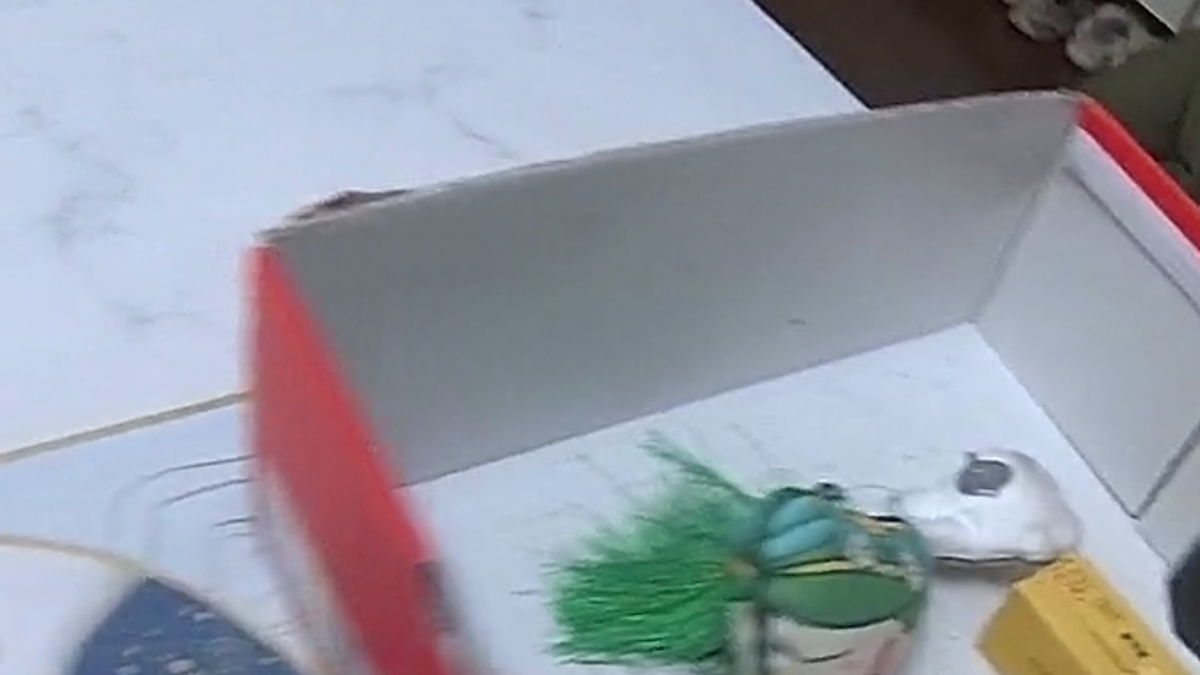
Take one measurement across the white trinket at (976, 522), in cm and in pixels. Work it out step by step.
Physical span ≈ 3.4 cm
Endpoints: (955, 474), (998, 571)
Span in the image = sqrt((998 - 955)^2 + (571 - 474)^2) = 106 px
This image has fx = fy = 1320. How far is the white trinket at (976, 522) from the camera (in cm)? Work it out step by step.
Depth = focal length * physical span / span in the image = 1320 * 3.4 / 106 = 42.3 cm
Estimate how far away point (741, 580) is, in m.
0.330
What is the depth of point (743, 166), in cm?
35.8
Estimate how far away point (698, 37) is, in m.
0.584
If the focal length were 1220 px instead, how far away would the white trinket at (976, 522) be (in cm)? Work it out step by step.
Depth = focal length * physical span / span in the image = 1220 * 3.4 / 106 = 39.1 cm
